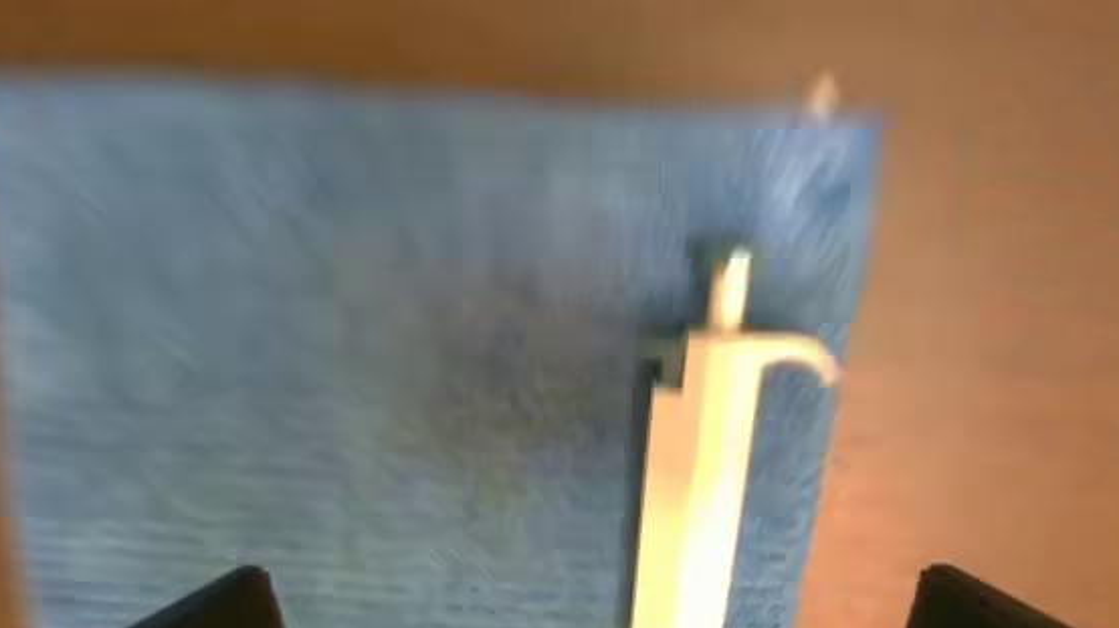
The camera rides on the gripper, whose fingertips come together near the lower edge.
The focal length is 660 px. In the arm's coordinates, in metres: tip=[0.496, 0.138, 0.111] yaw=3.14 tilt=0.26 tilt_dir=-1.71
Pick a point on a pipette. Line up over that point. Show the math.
Pipette: at (697, 495)
Going straight down, the gripper lands at: (589, 402)
Error right in the image ≈ 0.034 m
Error up in the image ≈ -0.027 m
Image right, in the arm's axes = (cos(yaw), sin(yaw)) = (cos(3.14), sin(3.14)) = (-1.000, 0.002)
Image up, in the arm's axes = (-sin(yaw), cos(yaw)) = (-0.002, -1.000)
Move = error right × image right + error up × image up = 0.034 × (-1.000, 0.002) + (-0.027) × (-0.002, -1.000) = (-0.034, 0.027) m
New position = tip + move = (0.496, 0.138) + (-0.034, 0.027) = (0.462, 0.165) m
Length of the move = √((-0.034)² + 0.027²) = 0.043 m
Lined up before the move (within 0.02 m)? 0.043 ≥ 0.02, so no
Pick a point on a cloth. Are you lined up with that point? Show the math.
Cloth: at (350, 404)
Going straight down, the gripper lands at: (589, 402)
Error right in the image ≈ -0.077 m
Error up in the image ≈ -0.001 m
Image right, in the arm's axes = (cos(yaw), sin(yaw)) = (cos(3.14), sin(3.14)) = (-1.000, 0.002)
Image up, in the arm's axes = (-sin(yaw), cos(yaw)) = (-0.002, -1.000)
Move = error right × image right + error up × image up = -0.077 × (-1.000, 0.002) + (-0.001) × (-0.002, -1.000) = (0.077, 0.001) m
New position = tip + move = (0.496, 0.138) + (0.077, 0.001) = (0.573, 0.139) m
Length of the move = √(0.077² + 0.001²) = 0.077 m
Lined up (within 0.02 m)? 0.077 ≥ 0.02, so no
